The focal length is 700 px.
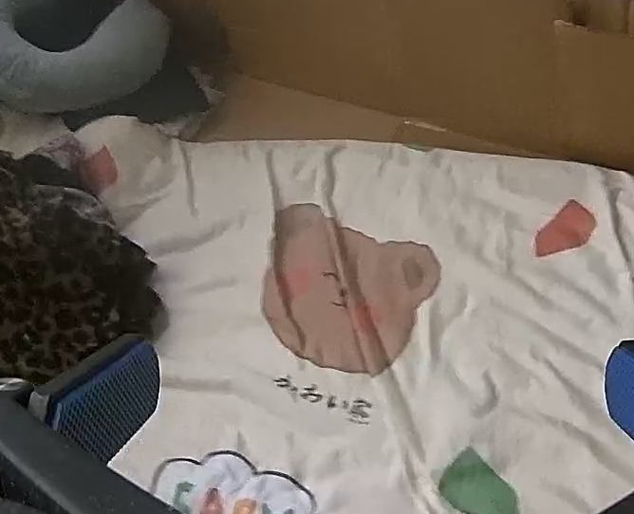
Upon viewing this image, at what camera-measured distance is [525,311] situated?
2.137ft

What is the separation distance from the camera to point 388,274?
2.347ft

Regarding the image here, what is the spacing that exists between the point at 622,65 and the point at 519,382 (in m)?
0.31

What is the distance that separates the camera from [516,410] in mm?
592

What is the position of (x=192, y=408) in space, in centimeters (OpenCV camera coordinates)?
(-12.3, 14.9, 67.6)

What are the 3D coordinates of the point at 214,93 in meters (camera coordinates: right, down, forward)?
(-0.147, -0.229, 0.979)

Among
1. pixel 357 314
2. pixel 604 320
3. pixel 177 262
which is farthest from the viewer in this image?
pixel 177 262

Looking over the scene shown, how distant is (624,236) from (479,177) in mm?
180

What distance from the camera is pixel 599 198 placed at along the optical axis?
696 mm

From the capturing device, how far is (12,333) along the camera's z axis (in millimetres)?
624

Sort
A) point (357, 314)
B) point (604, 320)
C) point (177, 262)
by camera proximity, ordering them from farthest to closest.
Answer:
point (177, 262) → point (357, 314) → point (604, 320)

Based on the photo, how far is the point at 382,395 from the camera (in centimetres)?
63.8

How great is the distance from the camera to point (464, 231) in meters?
0.73

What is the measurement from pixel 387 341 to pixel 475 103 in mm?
305

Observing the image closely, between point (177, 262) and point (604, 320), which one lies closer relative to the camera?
point (604, 320)

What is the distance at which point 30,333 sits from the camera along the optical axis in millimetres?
633

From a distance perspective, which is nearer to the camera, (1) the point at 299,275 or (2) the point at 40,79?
(1) the point at 299,275

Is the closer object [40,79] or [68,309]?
[68,309]

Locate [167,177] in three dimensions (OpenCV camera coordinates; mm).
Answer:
(-187, -96, 866)

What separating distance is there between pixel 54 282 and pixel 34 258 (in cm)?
3.1

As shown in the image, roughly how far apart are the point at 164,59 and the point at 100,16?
5.31 inches

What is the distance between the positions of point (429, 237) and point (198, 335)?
0.26 metres

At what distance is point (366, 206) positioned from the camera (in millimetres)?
776
